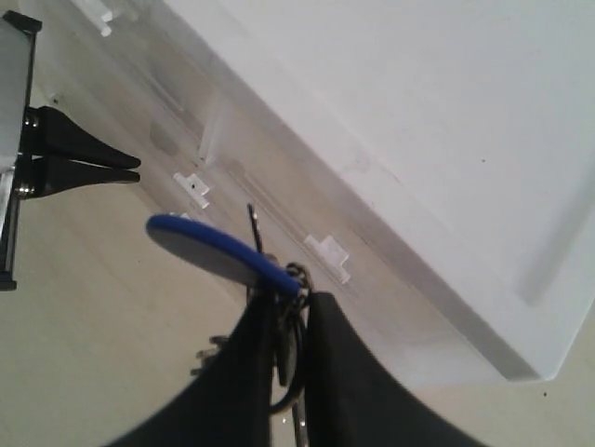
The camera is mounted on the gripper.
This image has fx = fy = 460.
Depth-wise, which is further back, point (79, 90) or point (581, 188)?
point (79, 90)

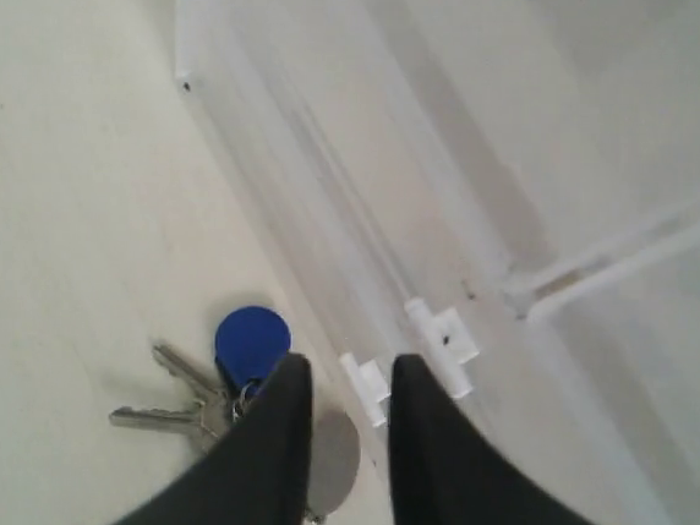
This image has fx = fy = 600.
Depth-wise, which is further back, point (289, 435) or point (114, 426)?
point (114, 426)

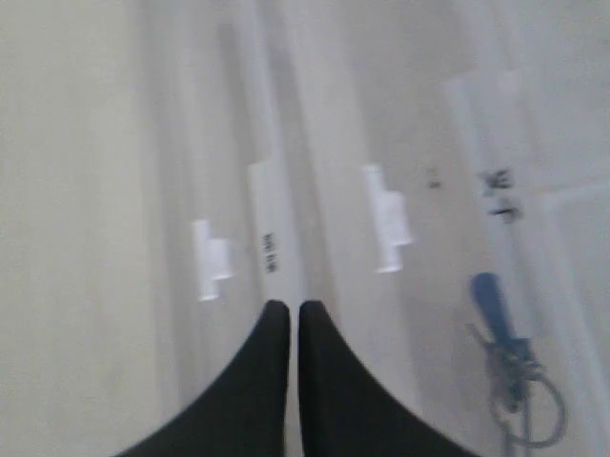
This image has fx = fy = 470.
Depth-wise, which is further back, point (71, 99) or point (281, 374)?
point (71, 99)

